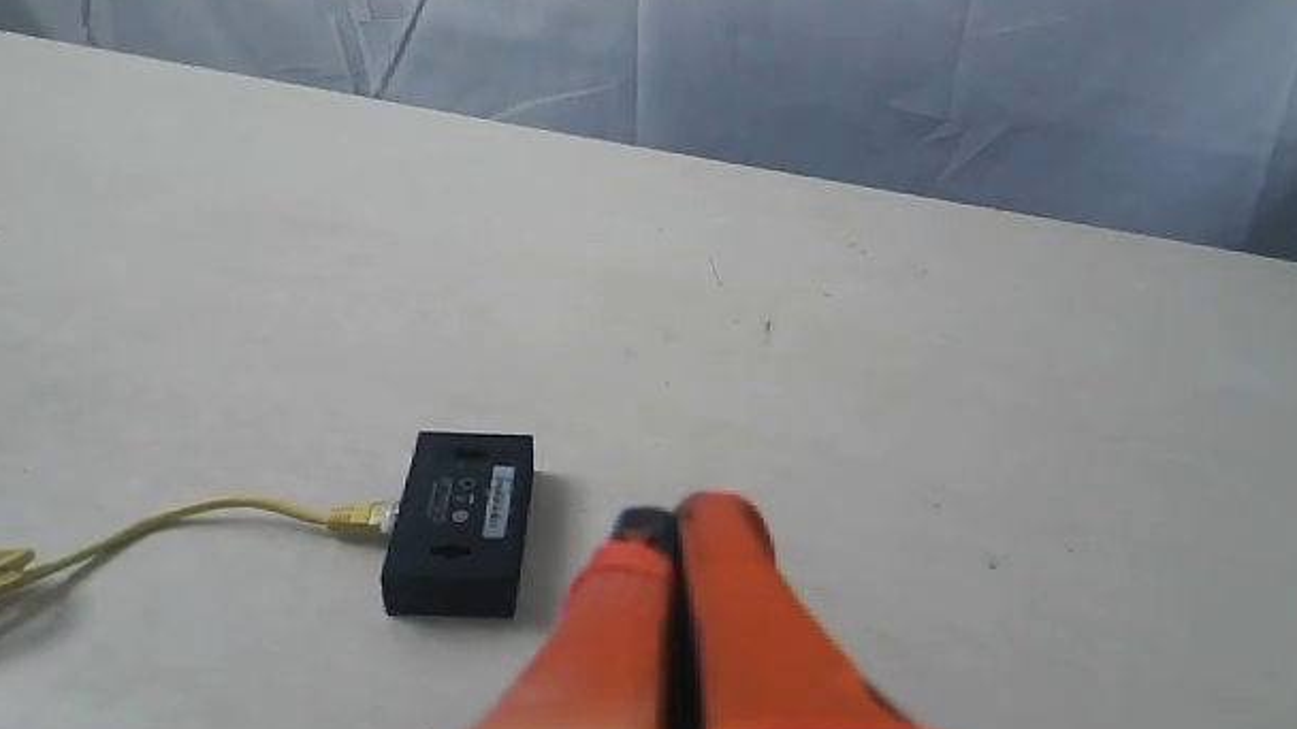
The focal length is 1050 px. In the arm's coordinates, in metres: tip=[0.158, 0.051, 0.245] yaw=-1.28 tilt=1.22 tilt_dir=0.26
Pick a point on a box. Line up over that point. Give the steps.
Box: pixel (461, 519)
Where the gripper would land: below the picture
Gap right in the picture ≈ -0.065 m
Gap up in the picture ≈ 0.212 m
Picture right, in the arm's axes = (cos(yaw), sin(yaw)) = (cos(-1.28), sin(-1.28)) = (0.287, -0.958)
Picture up, in the arm's axes = (-sin(yaw), cos(yaw)) = (0.958, 0.287)
Move = gap right × picture right + gap up × picture up = -0.065 × (0.287, -0.958) + 0.212 × (0.958, 0.287) = (0.184, 0.123) m
Target = tip + move = (0.158, 0.051) + (0.184, 0.123) = (0.342, 0.174) m
Length of the move = √(0.184² + 0.123²) = 0.221 m
Lined up already (within 0.02 m)? 0.221 ≥ 0.02, so no
